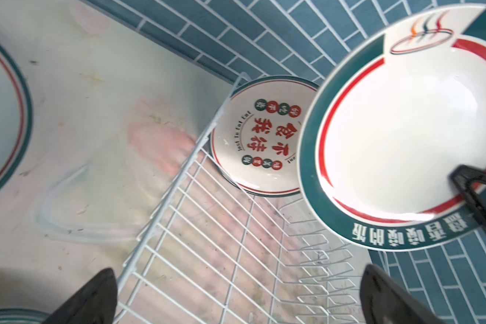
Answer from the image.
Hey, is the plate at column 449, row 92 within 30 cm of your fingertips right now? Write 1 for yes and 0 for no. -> 1
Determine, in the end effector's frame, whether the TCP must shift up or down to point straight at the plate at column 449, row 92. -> up
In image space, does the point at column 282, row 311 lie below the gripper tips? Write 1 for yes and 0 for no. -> 1
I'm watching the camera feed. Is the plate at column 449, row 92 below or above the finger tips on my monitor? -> above
